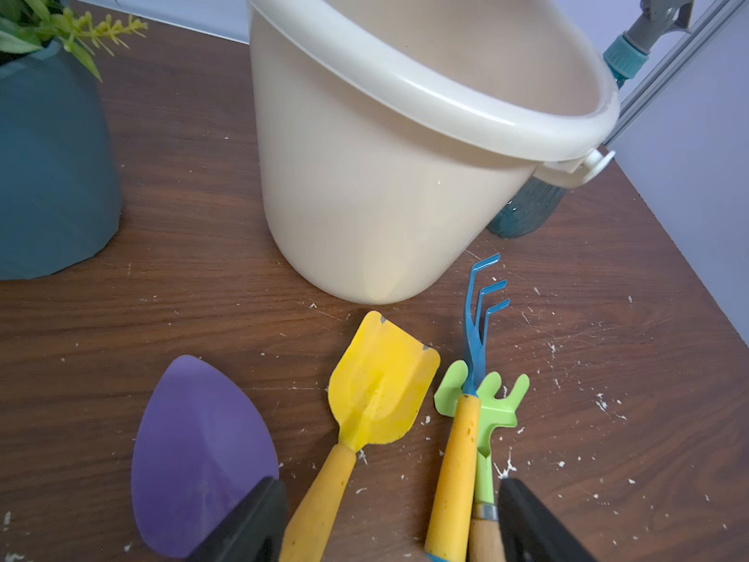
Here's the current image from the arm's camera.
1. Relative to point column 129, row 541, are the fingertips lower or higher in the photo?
The fingertips are higher in the photo.
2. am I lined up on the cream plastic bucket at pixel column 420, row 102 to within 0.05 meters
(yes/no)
no
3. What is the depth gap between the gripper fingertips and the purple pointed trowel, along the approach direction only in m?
Depth-wise, along the approach, the purple pointed trowel lies in front of the fingers by 0.069 meters.
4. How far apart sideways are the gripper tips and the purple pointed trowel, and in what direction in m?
Measured left/right from the fingertips, the purple pointed trowel sits 0.109 meters left.
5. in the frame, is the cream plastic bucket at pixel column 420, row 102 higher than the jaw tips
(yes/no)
Yes.
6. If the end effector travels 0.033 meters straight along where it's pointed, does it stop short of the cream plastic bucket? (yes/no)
yes
